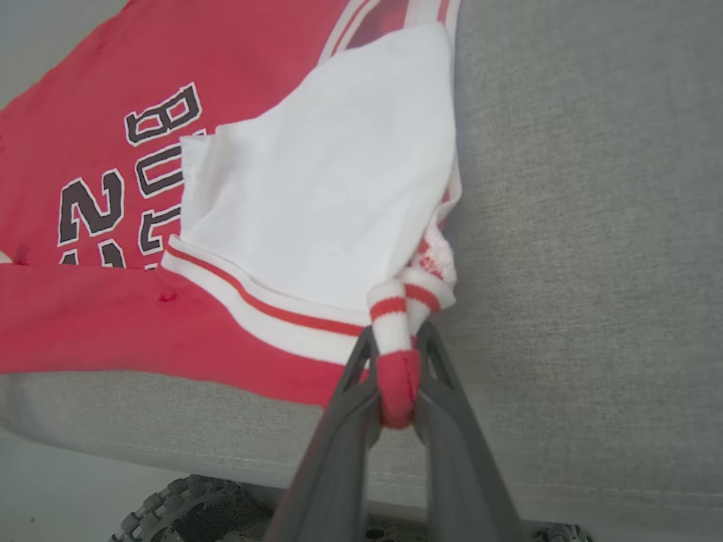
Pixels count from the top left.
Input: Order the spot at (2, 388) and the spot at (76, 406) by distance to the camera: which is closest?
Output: The spot at (76, 406).
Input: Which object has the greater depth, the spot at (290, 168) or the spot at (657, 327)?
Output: The spot at (290, 168).
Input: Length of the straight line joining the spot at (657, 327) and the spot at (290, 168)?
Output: 145 millimeters.
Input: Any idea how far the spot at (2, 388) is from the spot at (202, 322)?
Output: 270 millimeters.
